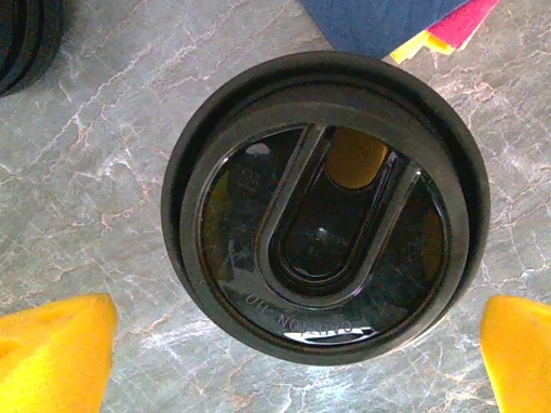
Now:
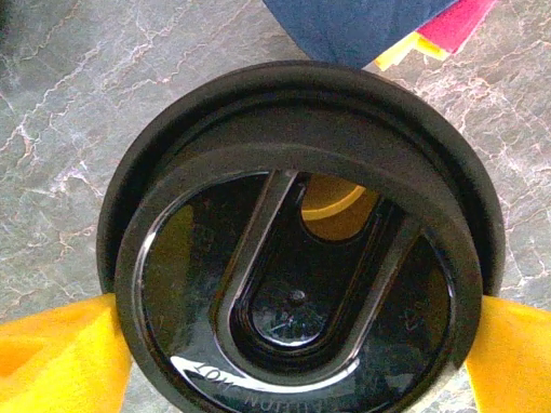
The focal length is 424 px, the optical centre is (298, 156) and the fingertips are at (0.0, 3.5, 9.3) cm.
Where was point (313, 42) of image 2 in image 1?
[341, 37]
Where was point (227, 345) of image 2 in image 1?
[265, 270]
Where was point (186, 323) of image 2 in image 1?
[232, 253]
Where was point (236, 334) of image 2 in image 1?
[272, 262]
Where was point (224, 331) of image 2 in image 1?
[263, 257]
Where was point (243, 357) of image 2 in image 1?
[277, 281]
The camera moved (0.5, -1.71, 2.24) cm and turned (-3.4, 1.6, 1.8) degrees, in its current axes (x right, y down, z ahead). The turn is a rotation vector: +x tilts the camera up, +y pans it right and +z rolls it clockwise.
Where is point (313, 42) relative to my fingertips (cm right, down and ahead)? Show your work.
In image 1: (341, 37)
Lens distortion: small
Without the rotation = (341, 37) rotated by (3.4, -1.6, -1.8) degrees = (326, 9)
Shift in y = 9 − 42 = -33 px
Pixels from centre = 9 − 156 = -147 px
Depth = (focal length × move down − pixels from centre × move ahead) ÷ shift = (424 × (-1.71) − (-147) × 2.24) ÷ (-33) = (-725.04 − (-329.28)) ÷ (-33) = -395.76 ÷ (-33) = 12.0 cm
Right of the camera = (x − centre x) × depth ÷ focal length = (313 − 298) × 12.0 ÷ 424 = 0.4 cm
Down from the camera = (y − centre y) × depth ÷ focal length = (42 − 156) × 12.0 ÷ 424 = -3.2 cm
Offset = (right, down, depth) − fingertips = (0.4, -3.2, 12.0) − (0.0, 3.5, 9.3) = (0.4, -6.7, 2.7) cm
Would closing now pinch that exact spot? no
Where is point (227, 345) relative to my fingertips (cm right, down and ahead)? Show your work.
In image 1: (265, 270)
Lens distortion: small
Without the rotation = (265, 270) rotated by (3.4, -1.6, -1.8) degrees = (257, 245)
Shift in y = 245 − 345 = -100 px
Pixels from centre = 245 − 156 = 89 px
Depth = (focal length × move down − pixels from centre × move ahead) ÷ shift = (424 × (-1.71) − 89 × 2.24) ÷ (-100) = (-725.04 − 199.36) ÷ (-100) = -924.4 ÷ (-100) = 9.2 cm
Right of the camera = (x − centre x) × depth ÷ focal length = (227 − 298) × 9.2 ÷ 424 = -1.5 cm
Down from the camera = (y − centre y) × depth ÷ focal length = (345 − 156) × 9.2 ÷ 424 = 4.1 cm
Offset = (right, down, depth) − fingertips = (-1.5, 4.1, 9.2) − (0.0, 3.5, 9.3) = (-1.5, 0.6, -0.1) cm
Would closing now pinch that exact spot? yes
